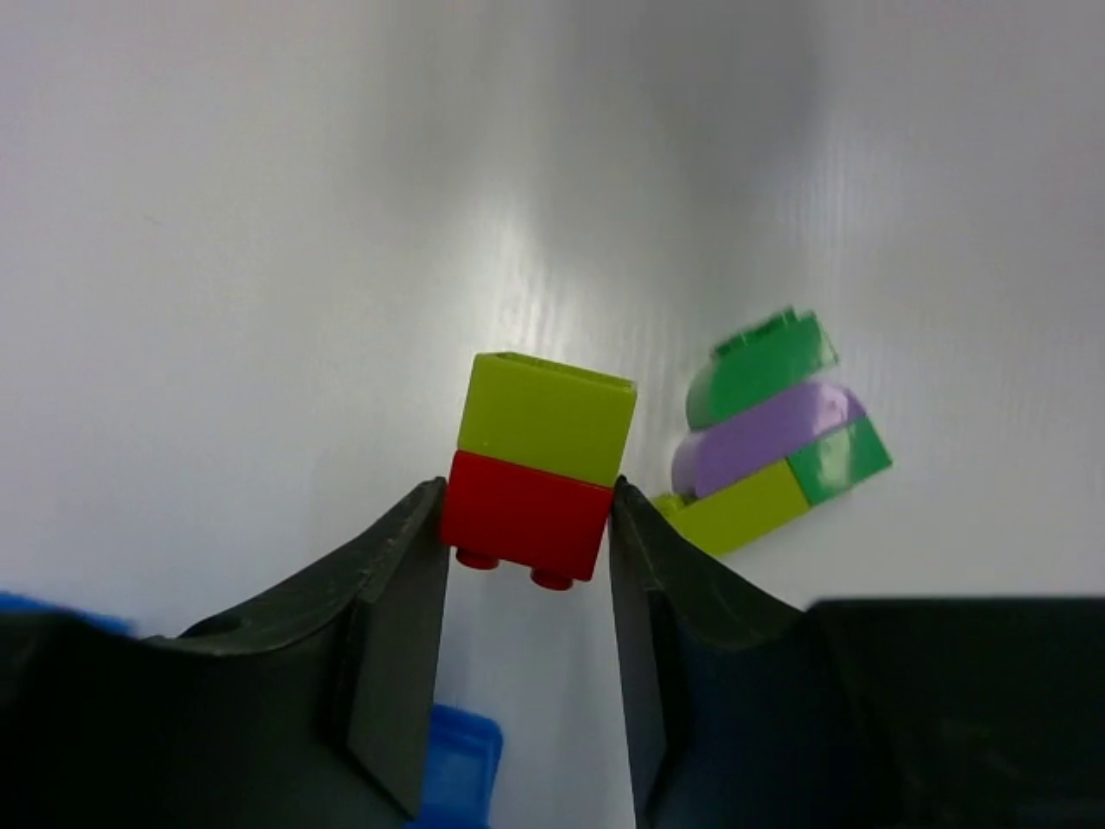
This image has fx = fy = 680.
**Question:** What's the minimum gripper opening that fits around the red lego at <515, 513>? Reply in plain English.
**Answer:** Just about 19 mm.

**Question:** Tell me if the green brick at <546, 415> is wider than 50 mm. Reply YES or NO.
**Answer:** NO

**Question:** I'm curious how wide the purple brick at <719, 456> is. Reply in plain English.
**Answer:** 19 mm or so.

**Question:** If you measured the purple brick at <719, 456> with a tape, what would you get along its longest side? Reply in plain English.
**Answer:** Around 66 mm long.

